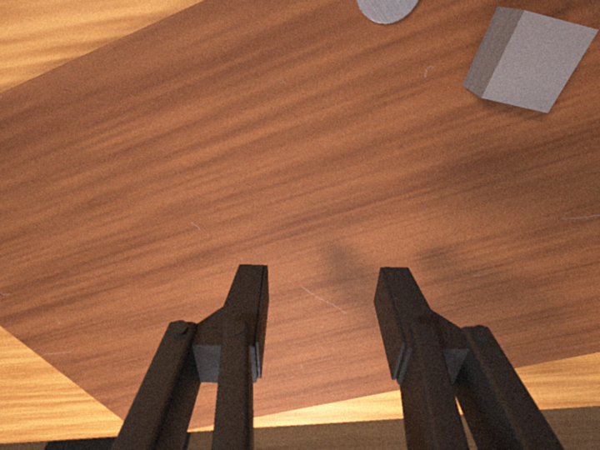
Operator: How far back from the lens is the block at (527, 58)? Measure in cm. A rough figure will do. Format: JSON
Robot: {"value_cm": 11}
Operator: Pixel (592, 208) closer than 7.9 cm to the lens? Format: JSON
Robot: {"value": false}
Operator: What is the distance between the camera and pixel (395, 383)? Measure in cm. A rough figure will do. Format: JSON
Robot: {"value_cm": 25}
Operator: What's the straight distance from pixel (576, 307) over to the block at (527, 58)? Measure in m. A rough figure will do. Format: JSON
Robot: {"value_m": 0.16}
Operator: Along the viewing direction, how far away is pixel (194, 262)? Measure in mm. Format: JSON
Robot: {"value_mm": 186}
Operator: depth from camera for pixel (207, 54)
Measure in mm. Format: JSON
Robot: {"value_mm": 129}
